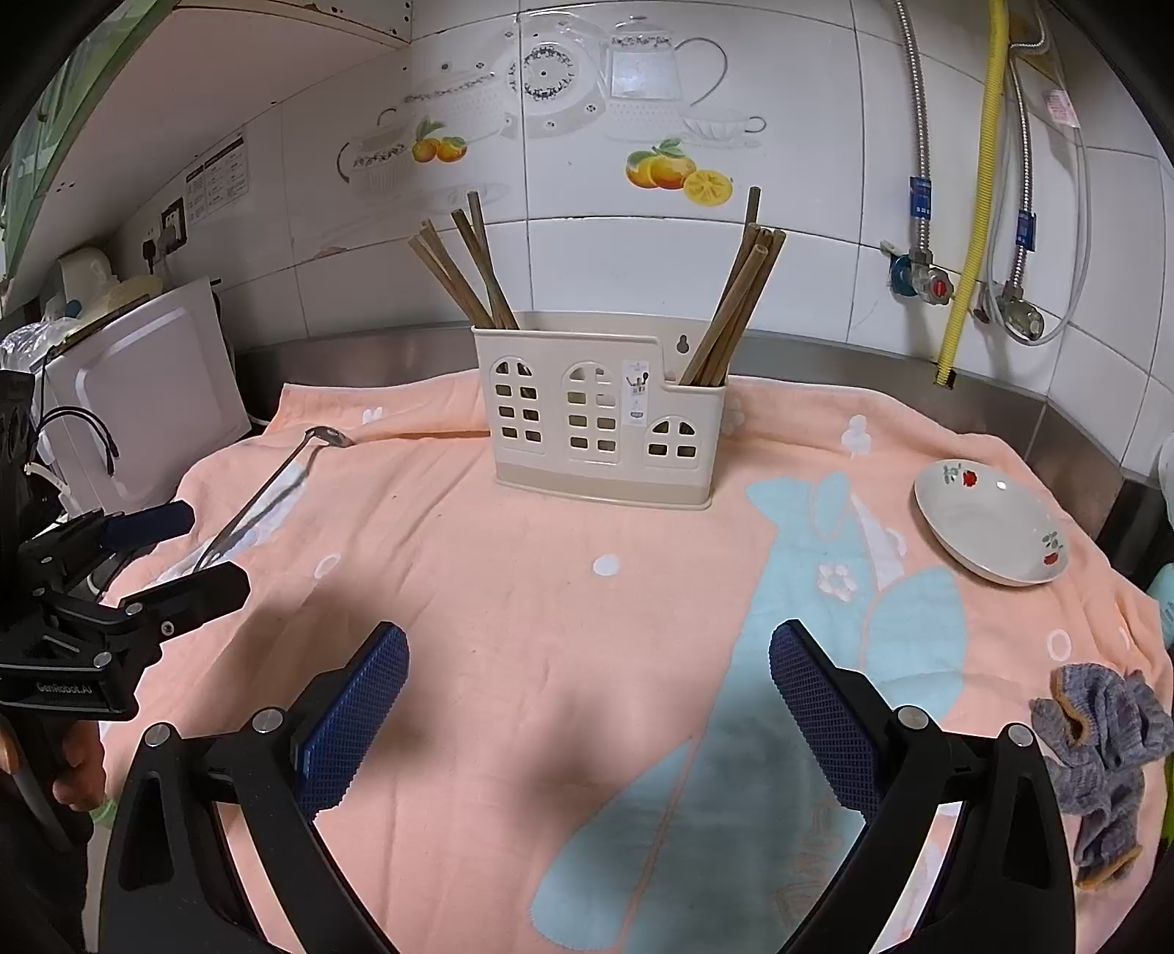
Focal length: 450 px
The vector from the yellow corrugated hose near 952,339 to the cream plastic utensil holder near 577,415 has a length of 40.5 centimetres.
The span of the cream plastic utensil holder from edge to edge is 18.7 centimetres.
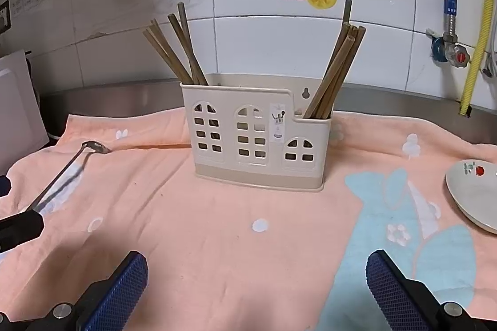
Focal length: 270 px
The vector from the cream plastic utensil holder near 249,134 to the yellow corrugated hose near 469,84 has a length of 39.7 centimetres.
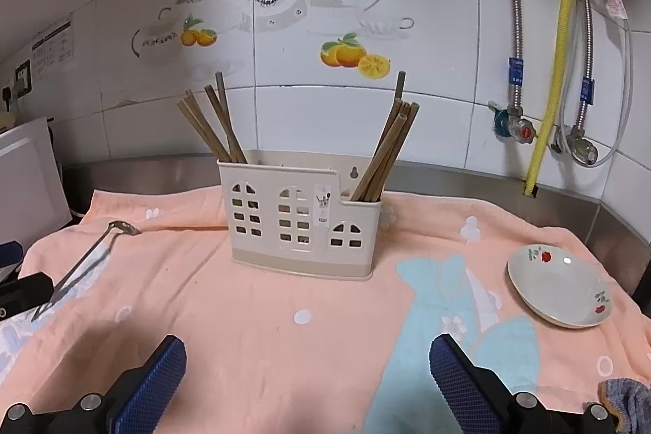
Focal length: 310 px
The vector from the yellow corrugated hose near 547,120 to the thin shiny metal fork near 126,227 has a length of 69.6 centimetres.
